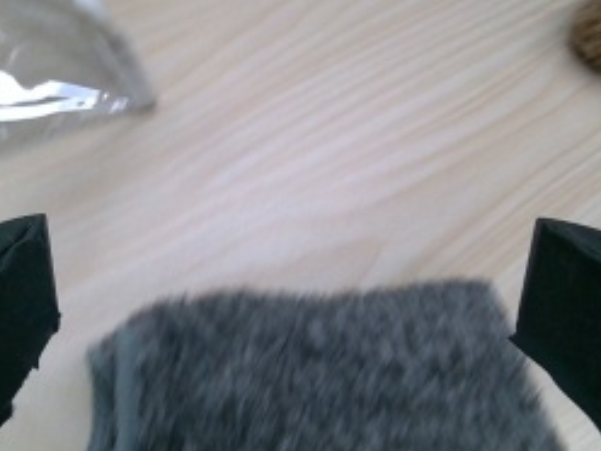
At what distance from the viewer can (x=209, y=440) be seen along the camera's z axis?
140 millimetres

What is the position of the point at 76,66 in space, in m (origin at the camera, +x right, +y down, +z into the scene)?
(-0.102, -0.073, 0.229)

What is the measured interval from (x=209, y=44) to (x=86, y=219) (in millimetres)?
107

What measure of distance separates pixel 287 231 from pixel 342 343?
0.051m

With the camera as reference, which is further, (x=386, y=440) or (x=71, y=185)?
(x=71, y=185)

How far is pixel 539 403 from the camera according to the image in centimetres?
16.4

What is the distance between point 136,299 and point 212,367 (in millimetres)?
45

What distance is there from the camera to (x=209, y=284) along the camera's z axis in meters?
0.183

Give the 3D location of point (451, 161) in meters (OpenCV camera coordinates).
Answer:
(0.061, -0.027, 0.225)

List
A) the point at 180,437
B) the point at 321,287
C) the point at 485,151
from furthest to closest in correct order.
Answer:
the point at 485,151 → the point at 321,287 → the point at 180,437

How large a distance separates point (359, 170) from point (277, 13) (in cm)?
10.2

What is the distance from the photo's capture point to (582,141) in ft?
0.782

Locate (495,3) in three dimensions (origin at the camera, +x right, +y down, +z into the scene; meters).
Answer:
(0.100, -0.115, 0.282)

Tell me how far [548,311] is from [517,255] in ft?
0.416

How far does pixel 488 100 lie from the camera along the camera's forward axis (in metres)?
0.245

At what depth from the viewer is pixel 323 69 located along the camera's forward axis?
245 millimetres

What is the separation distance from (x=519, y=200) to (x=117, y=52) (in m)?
0.186

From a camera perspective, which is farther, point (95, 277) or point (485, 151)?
point (485, 151)

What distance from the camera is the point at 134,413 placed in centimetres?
13.7

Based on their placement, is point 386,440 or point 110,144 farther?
point 110,144

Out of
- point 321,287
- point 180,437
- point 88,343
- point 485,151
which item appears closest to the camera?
point 180,437

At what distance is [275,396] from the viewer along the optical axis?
15.2cm

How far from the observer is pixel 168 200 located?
199 mm
